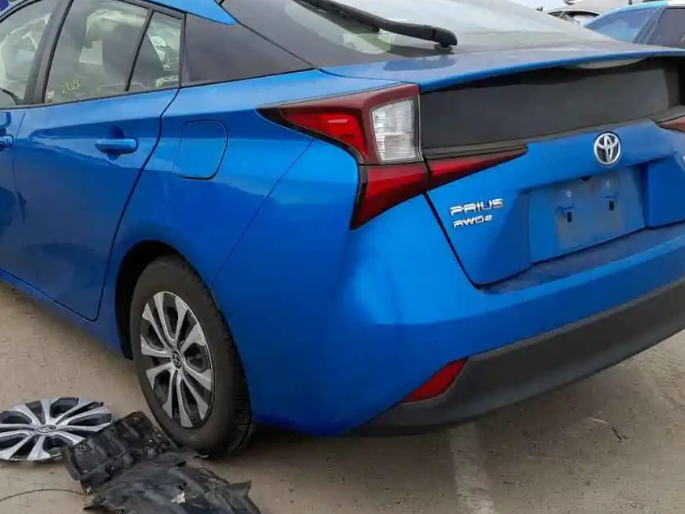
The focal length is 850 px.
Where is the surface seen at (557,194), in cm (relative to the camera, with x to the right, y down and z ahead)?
(62, -18, 252)

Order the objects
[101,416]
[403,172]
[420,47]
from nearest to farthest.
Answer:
1. [403,172]
2. [420,47]
3. [101,416]

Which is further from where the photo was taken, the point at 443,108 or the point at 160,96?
the point at 160,96

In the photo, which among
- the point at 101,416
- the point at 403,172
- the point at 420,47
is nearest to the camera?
the point at 403,172

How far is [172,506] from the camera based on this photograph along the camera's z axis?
251 cm

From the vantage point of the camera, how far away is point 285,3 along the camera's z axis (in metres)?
2.94

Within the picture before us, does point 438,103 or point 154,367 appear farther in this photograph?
point 154,367

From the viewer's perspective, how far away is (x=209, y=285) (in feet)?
8.68

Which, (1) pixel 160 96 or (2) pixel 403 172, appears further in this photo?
(1) pixel 160 96

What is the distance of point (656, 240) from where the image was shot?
2.83m

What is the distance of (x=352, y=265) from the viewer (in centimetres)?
227

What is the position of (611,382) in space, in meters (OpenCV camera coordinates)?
(1.14, 0.53, 3.73)

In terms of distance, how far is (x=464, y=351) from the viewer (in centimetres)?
230

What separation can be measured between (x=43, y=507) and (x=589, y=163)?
2.04 metres

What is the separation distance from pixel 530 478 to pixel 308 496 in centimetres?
78

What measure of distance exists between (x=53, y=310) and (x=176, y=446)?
3.57 ft

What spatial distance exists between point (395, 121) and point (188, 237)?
2.66 feet

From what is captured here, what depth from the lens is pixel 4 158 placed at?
146 inches

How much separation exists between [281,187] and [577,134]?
0.89 meters

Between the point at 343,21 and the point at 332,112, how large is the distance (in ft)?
2.22

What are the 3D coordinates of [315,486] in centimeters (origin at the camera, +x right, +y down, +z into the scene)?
(-10, 79, 294)

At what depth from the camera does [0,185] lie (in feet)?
12.5

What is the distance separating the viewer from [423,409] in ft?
7.75
